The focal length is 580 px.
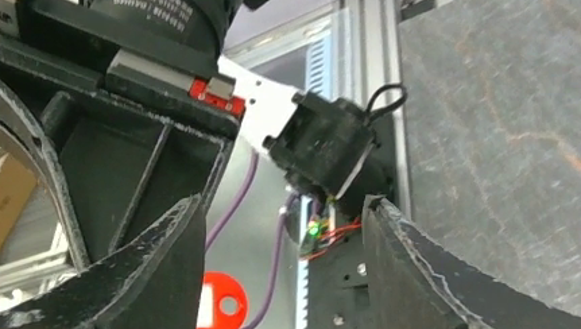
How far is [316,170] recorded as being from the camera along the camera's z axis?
0.494m

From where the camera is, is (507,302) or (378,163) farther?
(378,163)

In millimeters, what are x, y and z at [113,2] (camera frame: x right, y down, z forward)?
(-69, -64, 226)

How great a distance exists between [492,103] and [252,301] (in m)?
0.324

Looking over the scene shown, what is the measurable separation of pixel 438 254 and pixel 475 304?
0.076 ft

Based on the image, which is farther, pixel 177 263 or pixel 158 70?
pixel 158 70

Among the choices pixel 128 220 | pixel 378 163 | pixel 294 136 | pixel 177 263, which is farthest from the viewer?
pixel 378 163

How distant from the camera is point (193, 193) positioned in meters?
0.209

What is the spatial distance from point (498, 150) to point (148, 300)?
51.0cm

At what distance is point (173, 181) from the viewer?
20.9 cm

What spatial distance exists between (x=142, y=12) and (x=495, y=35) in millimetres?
485

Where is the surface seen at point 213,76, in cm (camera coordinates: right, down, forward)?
(-2.8, -3.2, 20.8)

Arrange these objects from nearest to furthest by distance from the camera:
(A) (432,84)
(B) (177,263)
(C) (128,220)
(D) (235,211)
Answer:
1. (B) (177,263)
2. (C) (128,220)
3. (A) (432,84)
4. (D) (235,211)

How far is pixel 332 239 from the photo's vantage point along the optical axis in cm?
59.8

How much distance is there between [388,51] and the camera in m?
0.692

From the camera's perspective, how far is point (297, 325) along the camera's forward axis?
0.584 meters

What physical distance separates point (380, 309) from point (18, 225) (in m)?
2.607

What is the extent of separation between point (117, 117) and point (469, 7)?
0.544m

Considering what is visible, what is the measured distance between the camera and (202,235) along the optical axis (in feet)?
0.459

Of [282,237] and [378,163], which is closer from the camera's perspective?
[378,163]

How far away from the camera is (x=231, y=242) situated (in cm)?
69.3

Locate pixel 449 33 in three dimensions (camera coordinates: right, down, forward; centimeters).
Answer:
(18.0, -14.9, 65.4)

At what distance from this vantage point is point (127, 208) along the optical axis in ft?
0.662
